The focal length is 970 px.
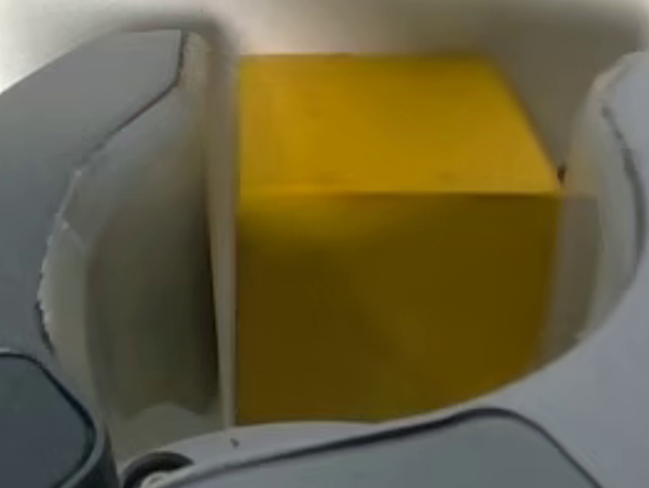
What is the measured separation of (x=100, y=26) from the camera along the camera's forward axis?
5.74 inches

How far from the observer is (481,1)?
0.489ft

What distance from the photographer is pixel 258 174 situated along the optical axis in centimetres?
11.9

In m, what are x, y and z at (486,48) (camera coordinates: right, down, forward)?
(0.025, -0.031, 0.154)

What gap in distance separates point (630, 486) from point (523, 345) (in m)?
0.065

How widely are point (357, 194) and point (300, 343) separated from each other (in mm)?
21

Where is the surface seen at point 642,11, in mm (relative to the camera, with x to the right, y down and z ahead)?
(48, -36, 152)

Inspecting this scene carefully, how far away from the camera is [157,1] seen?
14.4 centimetres

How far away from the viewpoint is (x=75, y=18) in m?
0.145

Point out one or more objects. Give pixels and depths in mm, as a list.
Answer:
- yellow cube (392, 231): 119 mm

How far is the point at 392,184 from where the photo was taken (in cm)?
11.9

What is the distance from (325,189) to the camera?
0.117 m

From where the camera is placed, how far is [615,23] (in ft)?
0.502
